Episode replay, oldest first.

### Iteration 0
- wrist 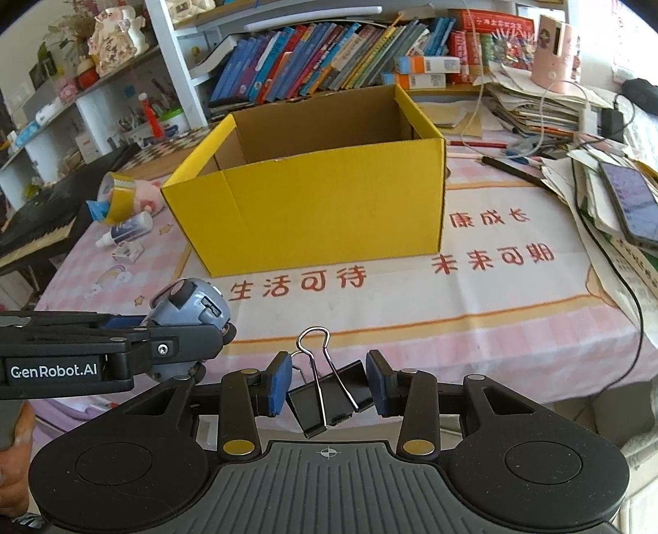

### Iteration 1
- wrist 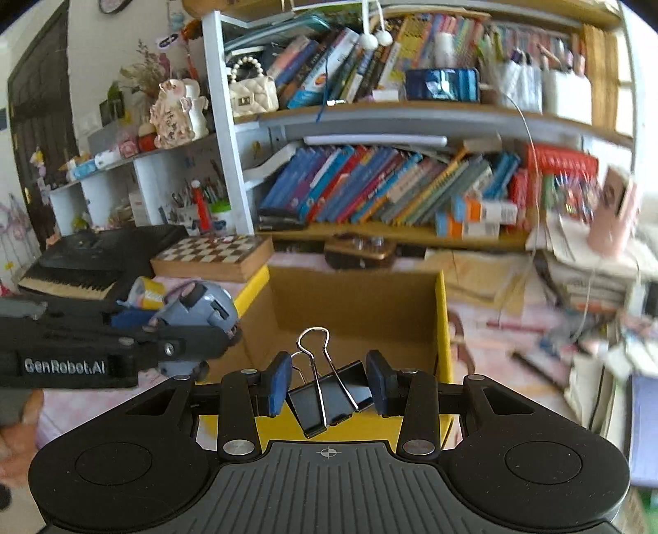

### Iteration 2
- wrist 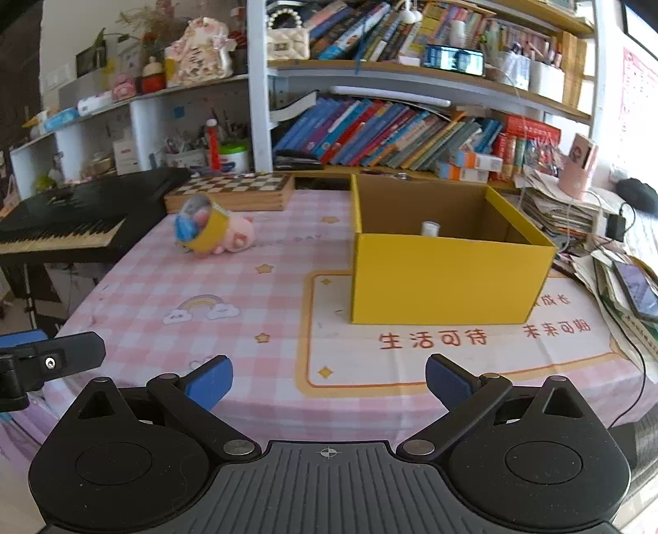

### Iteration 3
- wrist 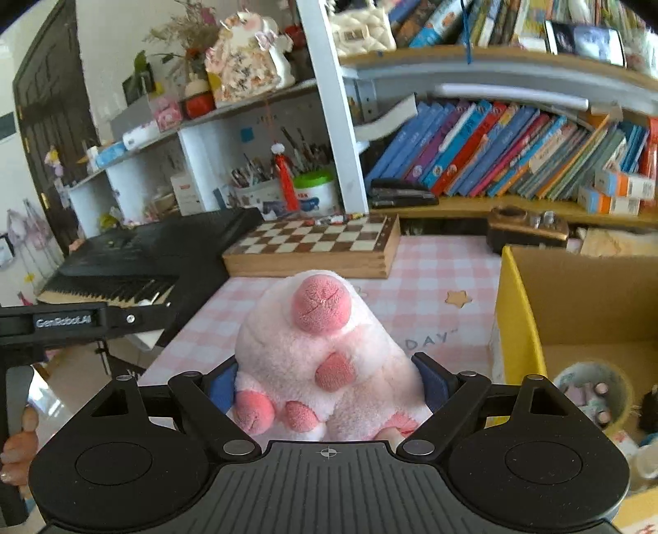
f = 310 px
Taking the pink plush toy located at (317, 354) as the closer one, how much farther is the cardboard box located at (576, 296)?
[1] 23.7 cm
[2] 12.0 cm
2

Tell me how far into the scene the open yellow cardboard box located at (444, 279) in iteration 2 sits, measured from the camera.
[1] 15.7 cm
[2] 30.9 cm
2

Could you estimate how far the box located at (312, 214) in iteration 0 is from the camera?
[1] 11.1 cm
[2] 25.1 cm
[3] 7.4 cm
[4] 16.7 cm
2

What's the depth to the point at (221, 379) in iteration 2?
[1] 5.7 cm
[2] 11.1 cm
2

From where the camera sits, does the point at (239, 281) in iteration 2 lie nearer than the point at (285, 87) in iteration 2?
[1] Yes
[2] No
1

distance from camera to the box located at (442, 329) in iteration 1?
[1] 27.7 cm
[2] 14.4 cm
1

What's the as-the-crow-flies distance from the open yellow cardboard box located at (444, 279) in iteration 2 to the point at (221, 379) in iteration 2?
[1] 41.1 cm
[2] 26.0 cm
2

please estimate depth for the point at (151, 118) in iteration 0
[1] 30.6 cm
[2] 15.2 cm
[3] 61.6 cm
3

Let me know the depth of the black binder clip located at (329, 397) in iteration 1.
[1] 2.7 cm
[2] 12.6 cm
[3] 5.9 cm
2

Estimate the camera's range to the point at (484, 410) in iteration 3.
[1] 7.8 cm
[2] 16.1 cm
1

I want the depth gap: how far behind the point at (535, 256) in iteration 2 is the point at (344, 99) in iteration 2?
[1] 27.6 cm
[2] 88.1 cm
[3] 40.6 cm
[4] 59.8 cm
3

